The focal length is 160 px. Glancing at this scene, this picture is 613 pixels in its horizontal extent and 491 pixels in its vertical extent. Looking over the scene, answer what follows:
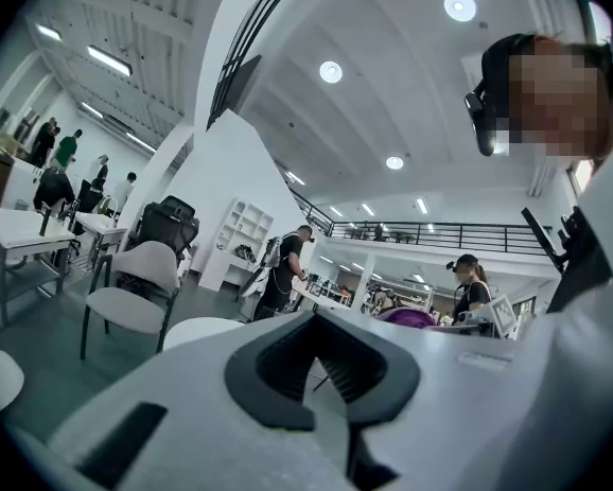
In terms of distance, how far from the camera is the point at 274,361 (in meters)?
0.071

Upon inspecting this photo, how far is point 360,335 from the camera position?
0.248ft

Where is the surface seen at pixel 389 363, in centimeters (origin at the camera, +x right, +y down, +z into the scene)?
(3.4, 4.9, 5.4)

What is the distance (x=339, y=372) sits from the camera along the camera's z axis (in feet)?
0.266

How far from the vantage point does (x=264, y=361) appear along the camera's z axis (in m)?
0.066

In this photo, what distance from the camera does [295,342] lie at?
0.281ft

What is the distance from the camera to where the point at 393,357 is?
56 millimetres

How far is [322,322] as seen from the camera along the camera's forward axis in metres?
0.099

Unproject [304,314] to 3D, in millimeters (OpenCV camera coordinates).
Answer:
(-1, 46, 102)

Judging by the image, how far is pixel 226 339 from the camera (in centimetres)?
6.9

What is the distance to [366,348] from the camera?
0.221 feet

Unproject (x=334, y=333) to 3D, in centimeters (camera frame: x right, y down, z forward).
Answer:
(1.7, 5.3, 8.9)
